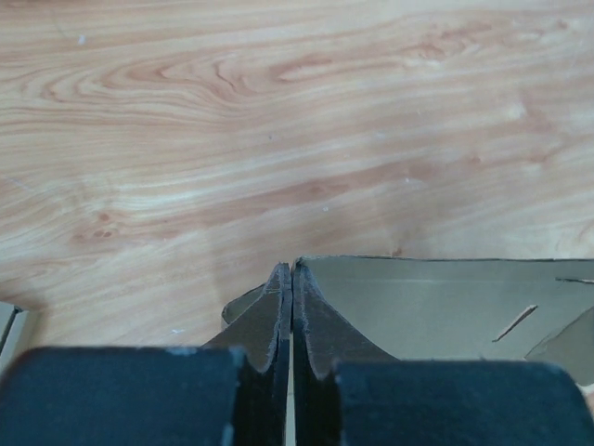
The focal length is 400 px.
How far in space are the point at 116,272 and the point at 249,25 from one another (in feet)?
0.67

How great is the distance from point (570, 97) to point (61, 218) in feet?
1.38

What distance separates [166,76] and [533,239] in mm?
302

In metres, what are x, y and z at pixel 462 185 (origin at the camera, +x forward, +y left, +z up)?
(0.311, -0.128, 0.029)

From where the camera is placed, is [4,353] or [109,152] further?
[109,152]

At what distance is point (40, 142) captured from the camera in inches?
10.01

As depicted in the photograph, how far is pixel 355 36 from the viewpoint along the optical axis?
0.32 meters

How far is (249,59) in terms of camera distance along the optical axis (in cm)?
29.9

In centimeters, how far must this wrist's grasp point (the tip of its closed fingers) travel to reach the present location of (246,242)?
12.1

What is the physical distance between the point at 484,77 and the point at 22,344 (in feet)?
1.26

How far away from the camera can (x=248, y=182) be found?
0.28 meters

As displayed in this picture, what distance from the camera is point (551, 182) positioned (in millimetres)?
329

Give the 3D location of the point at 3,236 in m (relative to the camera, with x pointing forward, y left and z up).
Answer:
(0.237, 0.176, -0.008)

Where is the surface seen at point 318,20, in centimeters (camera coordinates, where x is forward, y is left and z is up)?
(32.0, -1.7, 16.1)

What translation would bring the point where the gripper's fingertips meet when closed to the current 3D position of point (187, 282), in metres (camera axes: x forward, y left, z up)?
(0.103, 0.068, -0.019)

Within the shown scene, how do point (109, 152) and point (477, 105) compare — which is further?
point (477, 105)

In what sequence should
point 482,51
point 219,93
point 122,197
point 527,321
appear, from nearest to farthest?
1. point 527,321
2. point 122,197
3. point 219,93
4. point 482,51

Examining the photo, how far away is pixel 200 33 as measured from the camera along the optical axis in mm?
296

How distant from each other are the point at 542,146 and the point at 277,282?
0.31 metres

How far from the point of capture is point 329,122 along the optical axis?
11.81 inches

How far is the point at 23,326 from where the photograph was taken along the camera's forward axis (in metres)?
0.21

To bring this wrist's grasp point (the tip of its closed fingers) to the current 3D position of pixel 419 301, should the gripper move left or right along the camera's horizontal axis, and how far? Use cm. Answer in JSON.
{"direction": "right", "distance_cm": 5.4}

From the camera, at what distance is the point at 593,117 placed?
35.6cm

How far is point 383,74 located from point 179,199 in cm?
18.7

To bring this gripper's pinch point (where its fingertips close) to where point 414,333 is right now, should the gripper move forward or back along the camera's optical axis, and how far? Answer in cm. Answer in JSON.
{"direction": "forward", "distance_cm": 3.2}

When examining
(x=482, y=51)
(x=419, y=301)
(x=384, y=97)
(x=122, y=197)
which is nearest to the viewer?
(x=419, y=301)

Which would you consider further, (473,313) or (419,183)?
(419,183)
